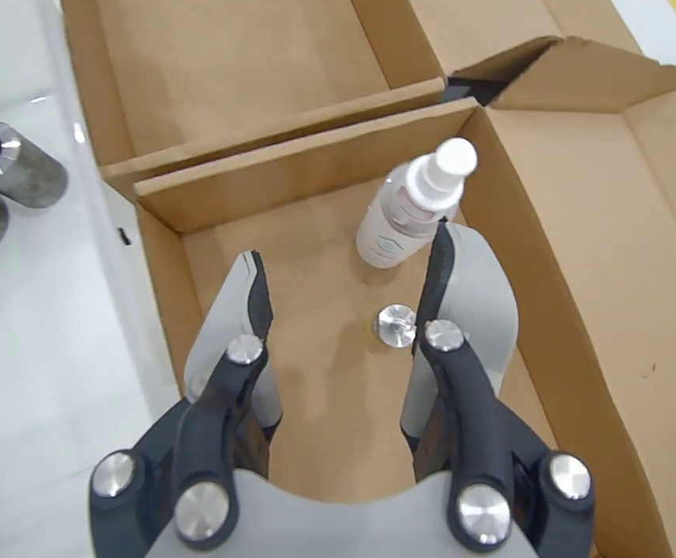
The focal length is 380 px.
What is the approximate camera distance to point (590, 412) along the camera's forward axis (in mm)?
223

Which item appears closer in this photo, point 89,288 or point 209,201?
point 209,201

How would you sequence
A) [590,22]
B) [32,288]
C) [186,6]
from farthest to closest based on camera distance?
[590,22]
[186,6]
[32,288]

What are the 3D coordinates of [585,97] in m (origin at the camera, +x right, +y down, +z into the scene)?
(0.189, -0.138, 0.261)

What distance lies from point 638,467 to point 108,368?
327 millimetres

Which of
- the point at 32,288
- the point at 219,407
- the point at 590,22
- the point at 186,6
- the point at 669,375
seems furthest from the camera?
the point at 590,22

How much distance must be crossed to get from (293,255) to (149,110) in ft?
0.504

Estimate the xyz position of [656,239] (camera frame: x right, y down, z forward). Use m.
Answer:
(0.253, -0.030, 0.274)

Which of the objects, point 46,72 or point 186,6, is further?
point 186,6

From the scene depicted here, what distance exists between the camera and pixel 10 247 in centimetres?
25.9

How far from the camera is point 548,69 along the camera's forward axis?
213 mm

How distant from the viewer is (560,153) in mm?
246

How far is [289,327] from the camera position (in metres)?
0.259

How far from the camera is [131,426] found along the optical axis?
250mm

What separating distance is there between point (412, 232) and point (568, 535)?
14.1cm

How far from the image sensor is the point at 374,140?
22.7 cm

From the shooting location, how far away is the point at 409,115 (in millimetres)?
218

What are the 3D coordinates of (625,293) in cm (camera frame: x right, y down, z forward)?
(18.9, 1.1, 23.3)

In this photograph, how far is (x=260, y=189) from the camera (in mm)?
238

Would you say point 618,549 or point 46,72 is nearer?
point 618,549

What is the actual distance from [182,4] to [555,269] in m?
0.345

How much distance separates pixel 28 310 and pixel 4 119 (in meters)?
0.145

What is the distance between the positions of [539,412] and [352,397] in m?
0.137
